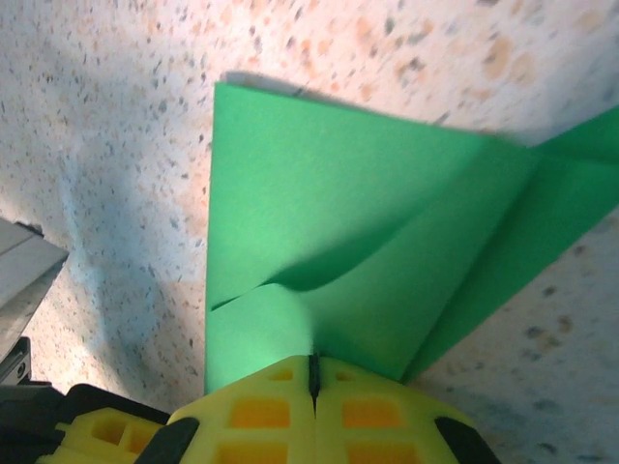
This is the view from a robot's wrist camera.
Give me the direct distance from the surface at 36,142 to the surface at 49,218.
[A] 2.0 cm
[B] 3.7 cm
B
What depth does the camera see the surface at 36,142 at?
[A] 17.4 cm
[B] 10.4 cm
A
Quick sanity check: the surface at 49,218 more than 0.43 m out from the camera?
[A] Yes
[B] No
B
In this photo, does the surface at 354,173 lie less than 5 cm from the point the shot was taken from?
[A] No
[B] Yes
A
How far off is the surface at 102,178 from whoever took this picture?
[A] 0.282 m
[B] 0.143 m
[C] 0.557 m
B
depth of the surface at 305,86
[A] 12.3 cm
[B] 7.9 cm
B
